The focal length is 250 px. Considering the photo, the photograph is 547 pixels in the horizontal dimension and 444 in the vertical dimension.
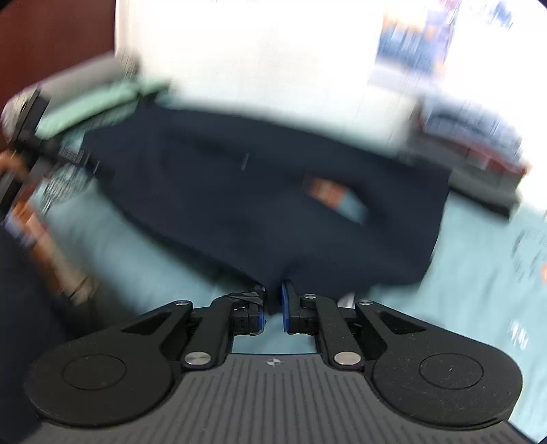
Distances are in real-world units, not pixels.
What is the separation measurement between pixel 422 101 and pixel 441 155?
4.97 inches

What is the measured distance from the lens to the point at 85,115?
1.801 ft

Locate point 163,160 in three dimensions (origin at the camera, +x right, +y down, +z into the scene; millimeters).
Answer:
(-195, -106, 415)

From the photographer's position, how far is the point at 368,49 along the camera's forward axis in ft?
1.61

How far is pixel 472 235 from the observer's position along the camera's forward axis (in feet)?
1.06

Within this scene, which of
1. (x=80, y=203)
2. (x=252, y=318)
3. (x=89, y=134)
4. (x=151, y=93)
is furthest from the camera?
(x=151, y=93)

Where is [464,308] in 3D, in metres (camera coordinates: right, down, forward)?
(0.226, 0.105, 0.220)

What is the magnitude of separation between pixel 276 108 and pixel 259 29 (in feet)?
0.85

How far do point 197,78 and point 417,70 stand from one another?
703 mm

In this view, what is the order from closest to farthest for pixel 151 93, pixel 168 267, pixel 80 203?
pixel 168 267 → pixel 80 203 → pixel 151 93

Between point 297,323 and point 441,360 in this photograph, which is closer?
point 441,360

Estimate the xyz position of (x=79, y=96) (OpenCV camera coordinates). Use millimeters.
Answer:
(-702, -447, 633)

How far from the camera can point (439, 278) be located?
0.848 ft

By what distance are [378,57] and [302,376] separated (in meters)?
0.67

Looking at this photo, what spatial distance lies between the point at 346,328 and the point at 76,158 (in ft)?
1.23

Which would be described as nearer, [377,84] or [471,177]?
[471,177]

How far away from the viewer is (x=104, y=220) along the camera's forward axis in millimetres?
310

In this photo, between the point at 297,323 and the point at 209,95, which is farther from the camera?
the point at 209,95

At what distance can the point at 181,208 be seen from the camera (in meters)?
0.31

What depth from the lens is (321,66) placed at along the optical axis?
57.6cm

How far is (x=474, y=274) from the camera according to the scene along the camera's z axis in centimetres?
26.0

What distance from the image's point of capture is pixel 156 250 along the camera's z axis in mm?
272

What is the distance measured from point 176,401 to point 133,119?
27.79 inches
